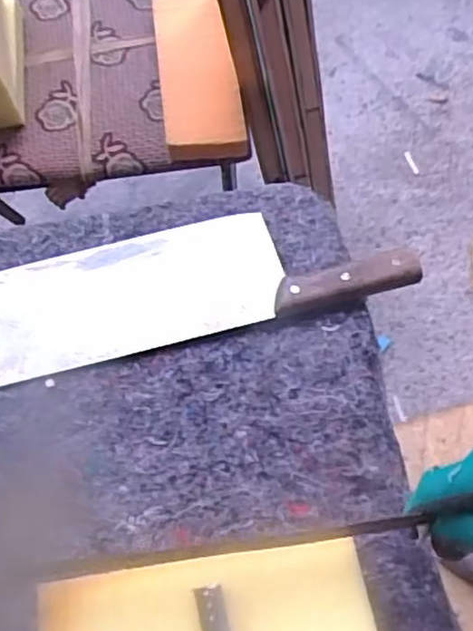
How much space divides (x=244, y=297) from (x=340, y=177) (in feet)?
3.040

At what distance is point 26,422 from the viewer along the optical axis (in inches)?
19.66

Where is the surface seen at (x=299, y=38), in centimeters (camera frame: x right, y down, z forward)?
(7.3, -32.2, 81.4)

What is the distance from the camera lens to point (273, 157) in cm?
101.0

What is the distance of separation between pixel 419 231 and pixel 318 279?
2.858 feet

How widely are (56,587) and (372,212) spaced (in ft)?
3.609

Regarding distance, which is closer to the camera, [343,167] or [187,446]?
[187,446]

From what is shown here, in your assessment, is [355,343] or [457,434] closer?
[355,343]

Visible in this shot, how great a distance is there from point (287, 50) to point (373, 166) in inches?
25.25

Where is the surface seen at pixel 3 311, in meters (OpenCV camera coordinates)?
(-0.188, -0.003, 0.546)

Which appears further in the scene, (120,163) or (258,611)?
(120,163)

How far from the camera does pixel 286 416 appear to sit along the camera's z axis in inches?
19.85

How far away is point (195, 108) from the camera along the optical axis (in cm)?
87.8

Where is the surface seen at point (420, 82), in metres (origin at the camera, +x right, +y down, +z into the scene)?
(0.409, -0.518, 1.556)

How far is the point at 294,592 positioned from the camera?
0.410 metres

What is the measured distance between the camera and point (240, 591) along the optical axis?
409 mm

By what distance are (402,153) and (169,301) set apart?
1.040 meters

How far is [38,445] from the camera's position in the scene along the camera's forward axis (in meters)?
0.489

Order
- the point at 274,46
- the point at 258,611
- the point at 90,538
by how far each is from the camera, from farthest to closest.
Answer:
the point at 274,46 > the point at 90,538 > the point at 258,611

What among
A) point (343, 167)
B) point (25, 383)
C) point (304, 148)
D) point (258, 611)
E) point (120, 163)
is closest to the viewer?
point (258, 611)

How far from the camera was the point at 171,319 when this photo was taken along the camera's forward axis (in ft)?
1.769

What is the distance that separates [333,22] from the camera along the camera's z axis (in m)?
1.642

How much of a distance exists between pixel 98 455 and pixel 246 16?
1.753 feet
